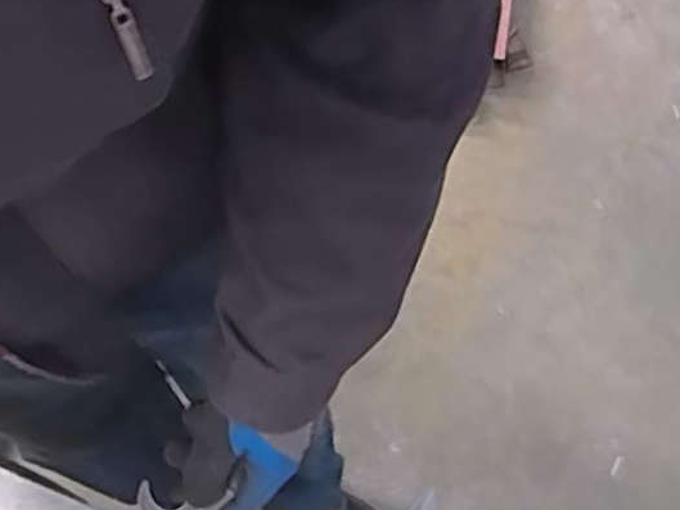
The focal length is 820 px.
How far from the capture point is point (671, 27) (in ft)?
5.08

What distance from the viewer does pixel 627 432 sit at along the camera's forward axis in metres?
1.17

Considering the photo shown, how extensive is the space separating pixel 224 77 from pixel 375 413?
896 millimetres

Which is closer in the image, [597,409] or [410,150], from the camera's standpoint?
[410,150]

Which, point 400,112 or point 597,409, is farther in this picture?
point 597,409

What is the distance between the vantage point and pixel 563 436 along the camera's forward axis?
3.871ft

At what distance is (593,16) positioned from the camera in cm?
164.5

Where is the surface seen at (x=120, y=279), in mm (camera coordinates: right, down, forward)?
(-112, 15, 448)

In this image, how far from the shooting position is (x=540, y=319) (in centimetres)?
127.6

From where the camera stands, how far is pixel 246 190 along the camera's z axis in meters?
0.44

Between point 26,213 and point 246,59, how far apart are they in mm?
121

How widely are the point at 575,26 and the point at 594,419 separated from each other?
838 mm

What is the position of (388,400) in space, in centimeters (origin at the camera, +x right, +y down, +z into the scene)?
(7.9, 22.7, 125.5)

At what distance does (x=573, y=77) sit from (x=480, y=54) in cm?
123.8

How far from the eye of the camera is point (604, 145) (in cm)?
144.6

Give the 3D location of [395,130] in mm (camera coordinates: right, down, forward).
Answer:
(28, -57, 390)

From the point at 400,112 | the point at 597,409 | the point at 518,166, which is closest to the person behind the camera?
the point at 400,112

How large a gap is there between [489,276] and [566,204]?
212 millimetres

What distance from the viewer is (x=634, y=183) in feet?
4.49

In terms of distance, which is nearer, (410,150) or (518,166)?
(410,150)

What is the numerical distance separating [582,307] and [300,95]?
0.99 m

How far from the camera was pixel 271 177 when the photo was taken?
417 millimetres

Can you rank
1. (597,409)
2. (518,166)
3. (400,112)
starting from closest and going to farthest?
(400,112)
(597,409)
(518,166)
